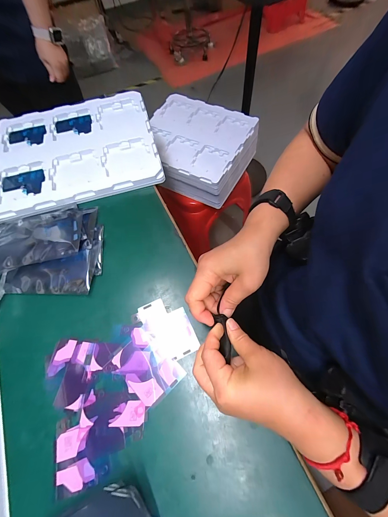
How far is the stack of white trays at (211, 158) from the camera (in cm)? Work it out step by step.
Opposite edges: (150, 119), (255, 153)
True size ≈ 35.7 cm
Size in the image = √((255 − 150)² + (153 − 119)²) = 110 px
Focal length ≈ 220 px
Depth = focal length × true size / size in the image = 220 × 35.7 / 110 = 71.4 cm
